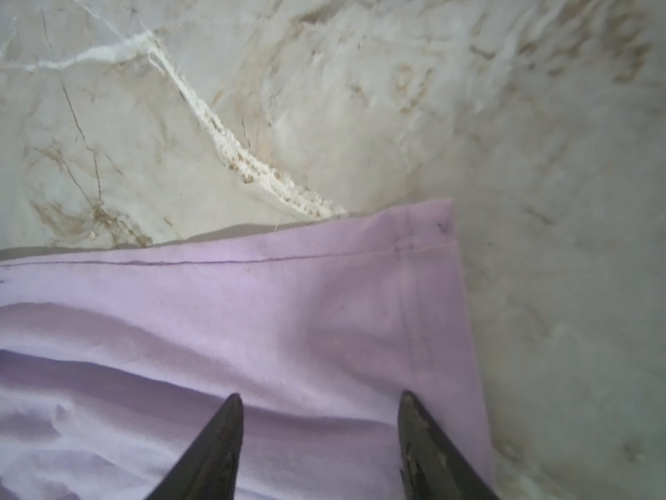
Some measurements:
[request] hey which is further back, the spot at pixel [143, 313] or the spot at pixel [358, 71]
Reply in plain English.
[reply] I think the spot at pixel [143, 313].
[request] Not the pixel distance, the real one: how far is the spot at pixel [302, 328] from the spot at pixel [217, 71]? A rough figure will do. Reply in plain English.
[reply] About 12cm.
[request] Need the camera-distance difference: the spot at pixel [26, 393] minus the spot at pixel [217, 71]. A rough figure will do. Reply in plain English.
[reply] By about 3cm.
